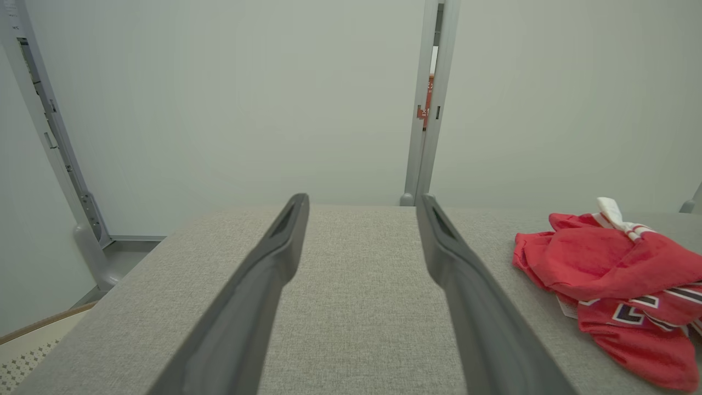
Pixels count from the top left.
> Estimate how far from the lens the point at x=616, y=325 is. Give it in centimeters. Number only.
21.6
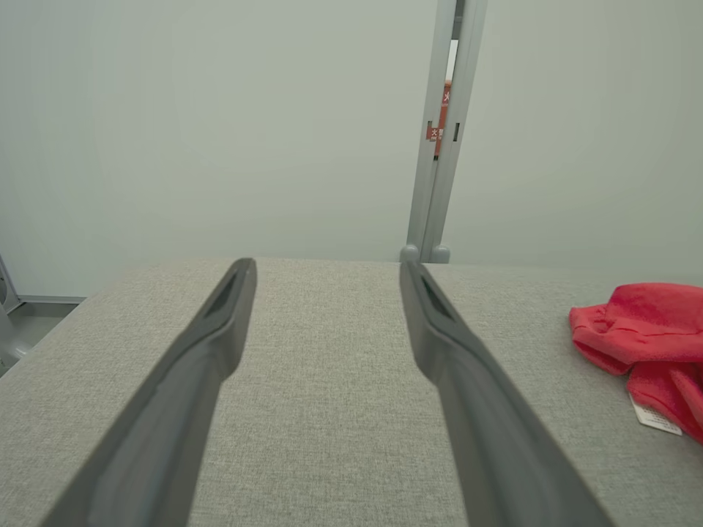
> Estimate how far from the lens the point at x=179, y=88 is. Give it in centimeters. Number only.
62.0
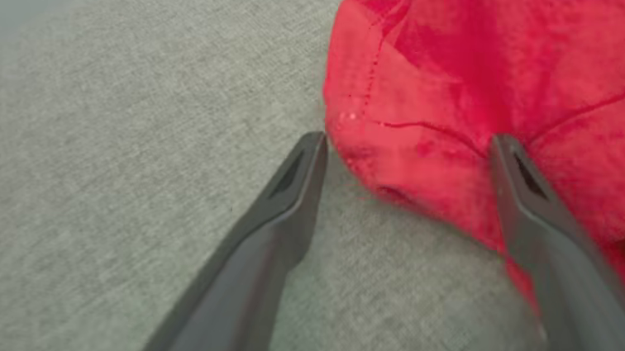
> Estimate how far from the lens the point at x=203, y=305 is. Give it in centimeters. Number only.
6.8
